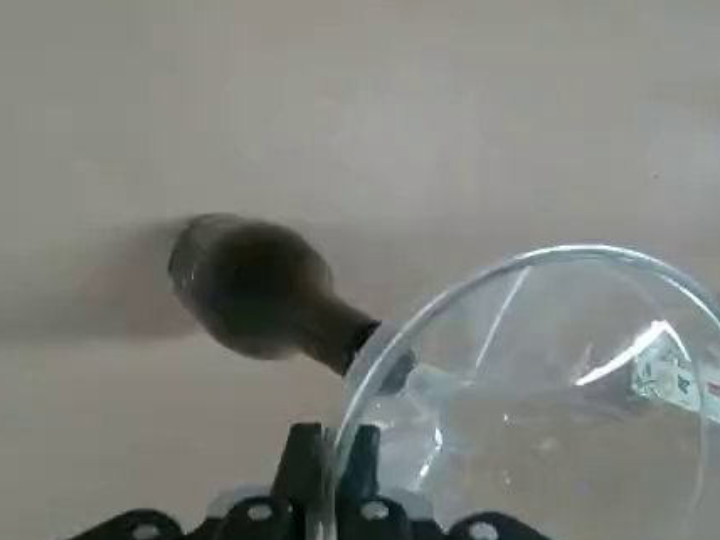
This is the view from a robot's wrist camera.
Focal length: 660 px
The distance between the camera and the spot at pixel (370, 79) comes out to 22 inches.
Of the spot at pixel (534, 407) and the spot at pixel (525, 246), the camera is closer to the spot at pixel (534, 407).
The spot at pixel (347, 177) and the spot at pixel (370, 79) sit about 3 inches from each other.
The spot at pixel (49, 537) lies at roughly 20 inches from the camera.
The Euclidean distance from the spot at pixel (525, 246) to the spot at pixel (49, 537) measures 19 inches.
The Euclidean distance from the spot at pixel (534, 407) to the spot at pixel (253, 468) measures 17 inches.
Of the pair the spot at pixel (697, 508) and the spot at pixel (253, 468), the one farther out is the spot at pixel (253, 468).
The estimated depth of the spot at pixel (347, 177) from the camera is 22 inches.
